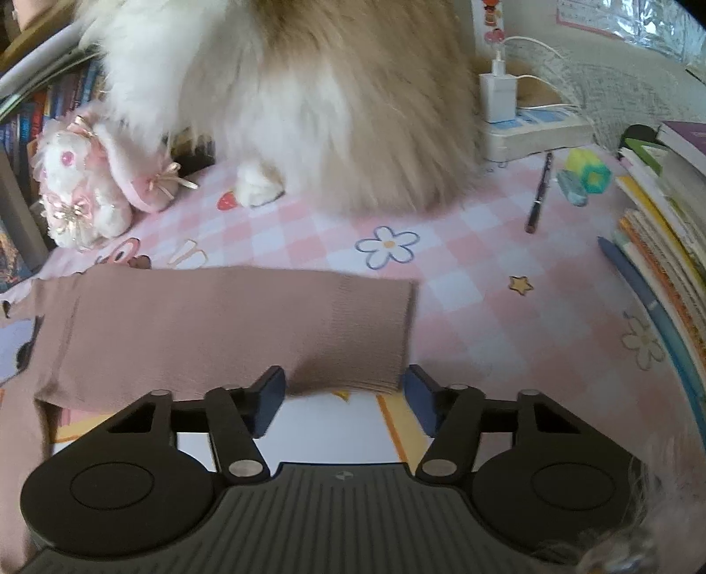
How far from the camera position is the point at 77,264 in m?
0.319

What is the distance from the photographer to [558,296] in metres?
0.173

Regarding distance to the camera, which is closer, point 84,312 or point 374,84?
point 374,84

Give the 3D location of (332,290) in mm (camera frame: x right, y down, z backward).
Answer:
(-7, -3, -209)

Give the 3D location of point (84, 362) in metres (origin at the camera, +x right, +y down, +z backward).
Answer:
(-0.223, 0.058, -0.215)

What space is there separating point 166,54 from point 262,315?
18.0 centimetres

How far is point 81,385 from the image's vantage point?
0.657ft

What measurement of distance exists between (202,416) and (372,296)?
0.135m

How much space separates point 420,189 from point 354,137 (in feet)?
0.190

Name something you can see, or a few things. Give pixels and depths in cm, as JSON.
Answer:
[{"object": "pen", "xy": [541, 194], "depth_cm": 23.1}]

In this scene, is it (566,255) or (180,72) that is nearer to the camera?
(180,72)

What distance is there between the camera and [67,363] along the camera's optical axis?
8.60 inches

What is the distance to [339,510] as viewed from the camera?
4.6 cm

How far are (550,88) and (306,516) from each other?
446 mm

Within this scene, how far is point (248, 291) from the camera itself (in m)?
0.224

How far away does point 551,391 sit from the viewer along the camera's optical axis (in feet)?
0.461

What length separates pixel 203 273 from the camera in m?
0.246
